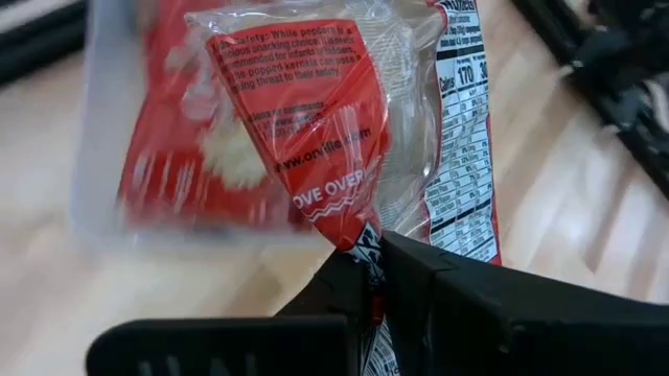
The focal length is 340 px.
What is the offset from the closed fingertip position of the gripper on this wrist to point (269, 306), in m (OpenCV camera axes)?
(-0.058, 0.062, 0.128)

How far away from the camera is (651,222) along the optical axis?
43.0 centimetres

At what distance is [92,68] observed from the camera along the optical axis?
22.0 centimetres

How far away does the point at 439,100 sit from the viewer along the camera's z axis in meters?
0.13

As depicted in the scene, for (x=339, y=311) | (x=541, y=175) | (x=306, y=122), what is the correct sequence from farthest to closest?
1. (x=541, y=175)
2. (x=306, y=122)
3. (x=339, y=311)

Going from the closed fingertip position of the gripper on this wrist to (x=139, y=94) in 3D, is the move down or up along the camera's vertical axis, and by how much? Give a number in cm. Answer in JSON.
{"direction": "up", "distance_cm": 8.4}

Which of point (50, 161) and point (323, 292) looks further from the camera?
point (50, 161)

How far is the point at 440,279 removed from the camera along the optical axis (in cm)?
6.1

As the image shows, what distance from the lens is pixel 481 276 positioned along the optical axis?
0.199 ft

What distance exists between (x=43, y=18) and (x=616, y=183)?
58.2cm

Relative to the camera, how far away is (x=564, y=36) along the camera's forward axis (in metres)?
0.40

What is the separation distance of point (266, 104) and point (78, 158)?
0.18m

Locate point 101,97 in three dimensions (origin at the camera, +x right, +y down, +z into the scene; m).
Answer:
(-0.154, -0.061, 0.218)

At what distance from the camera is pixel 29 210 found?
198 millimetres

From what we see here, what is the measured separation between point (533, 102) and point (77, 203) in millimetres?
441

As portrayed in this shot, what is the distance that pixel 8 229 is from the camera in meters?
0.20

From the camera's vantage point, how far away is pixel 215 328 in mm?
36

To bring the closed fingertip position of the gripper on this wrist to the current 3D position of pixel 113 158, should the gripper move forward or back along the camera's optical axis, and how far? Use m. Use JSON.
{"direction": "forward", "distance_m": 0.105}

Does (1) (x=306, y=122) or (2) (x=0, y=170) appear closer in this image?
(1) (x=306, y=122)

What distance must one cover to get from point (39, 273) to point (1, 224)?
3.5cm

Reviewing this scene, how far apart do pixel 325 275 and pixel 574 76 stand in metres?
0.47

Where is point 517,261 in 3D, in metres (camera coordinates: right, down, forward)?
(0.175, 0.069, 0.327)

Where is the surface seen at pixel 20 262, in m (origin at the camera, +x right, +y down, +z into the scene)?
(-0.187, 0.043, 0.198)

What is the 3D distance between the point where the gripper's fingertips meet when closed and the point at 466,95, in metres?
0.08

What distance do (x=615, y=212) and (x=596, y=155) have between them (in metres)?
0.07

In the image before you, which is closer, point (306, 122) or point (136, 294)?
point (306, 122)

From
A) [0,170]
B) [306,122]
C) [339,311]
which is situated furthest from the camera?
[0,170]
